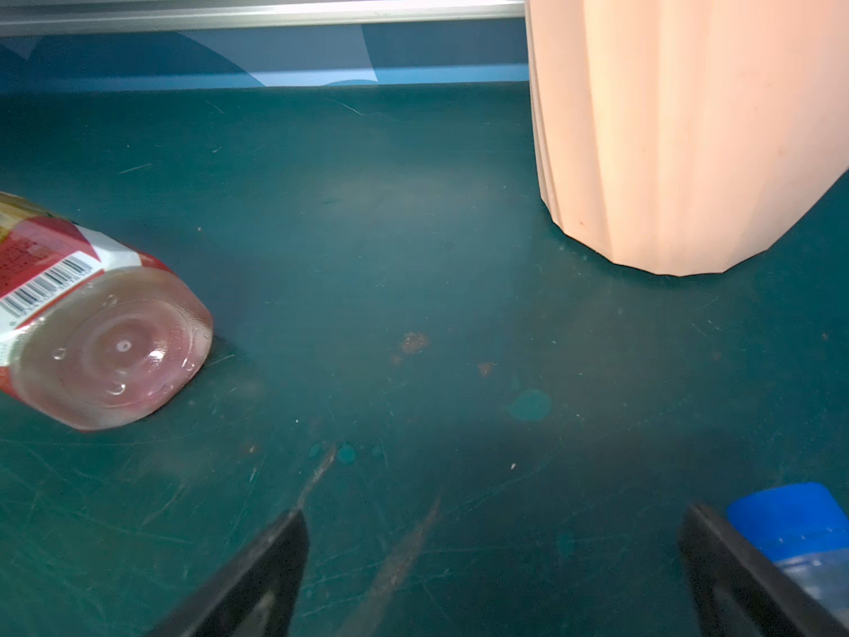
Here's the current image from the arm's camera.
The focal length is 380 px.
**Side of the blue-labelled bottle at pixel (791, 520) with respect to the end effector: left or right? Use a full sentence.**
Horizontally, the blue-labelled bottle at pixel (791, 520) is offset from the gripper to the right.

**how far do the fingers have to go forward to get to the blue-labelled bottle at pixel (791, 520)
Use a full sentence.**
Measured along the approach axis, the fingertips are short of the blue-labelled bottle at pixel (791, 520) by 1.3 cm.

